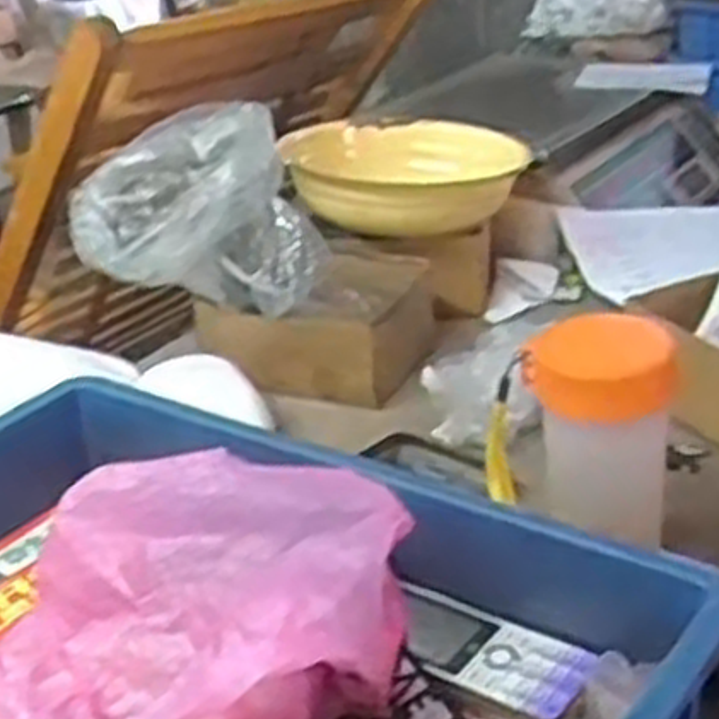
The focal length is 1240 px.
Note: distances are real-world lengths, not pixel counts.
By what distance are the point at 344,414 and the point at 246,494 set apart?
325mm

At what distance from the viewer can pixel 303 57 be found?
1.26 metres

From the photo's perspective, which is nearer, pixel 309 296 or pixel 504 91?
pixel 309 296

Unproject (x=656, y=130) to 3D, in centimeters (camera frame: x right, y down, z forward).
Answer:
(29.0, -22.4, 120.5)

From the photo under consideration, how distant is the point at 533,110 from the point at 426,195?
62.6 centimetres

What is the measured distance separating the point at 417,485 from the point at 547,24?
1.01 meters

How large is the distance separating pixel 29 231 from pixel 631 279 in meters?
0.53

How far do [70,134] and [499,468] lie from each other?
526 millimetres

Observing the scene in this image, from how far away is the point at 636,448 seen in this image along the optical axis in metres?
0.64

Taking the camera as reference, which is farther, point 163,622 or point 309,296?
point 309,296

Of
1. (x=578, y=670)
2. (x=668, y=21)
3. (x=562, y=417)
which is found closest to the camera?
(x=578, y=670)

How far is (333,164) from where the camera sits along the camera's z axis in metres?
1.02

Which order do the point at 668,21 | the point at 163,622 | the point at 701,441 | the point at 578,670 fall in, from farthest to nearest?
the point at 668,21 → the point at 701,441 → the point at 578,670 → the point at 163,622

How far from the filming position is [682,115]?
126.1cm

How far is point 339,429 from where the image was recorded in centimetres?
88.2

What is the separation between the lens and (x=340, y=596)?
1.698ft

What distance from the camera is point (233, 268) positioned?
2.893ft

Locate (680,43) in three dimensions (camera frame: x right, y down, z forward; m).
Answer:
(0.383, -0.377, 1.468)

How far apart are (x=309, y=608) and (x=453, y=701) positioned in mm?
100

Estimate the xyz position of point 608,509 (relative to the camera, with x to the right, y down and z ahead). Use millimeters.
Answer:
(132, 79, 661)

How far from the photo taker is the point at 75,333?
130.7 centimetres

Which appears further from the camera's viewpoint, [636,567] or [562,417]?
[562,417]

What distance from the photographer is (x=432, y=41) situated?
1.53 m
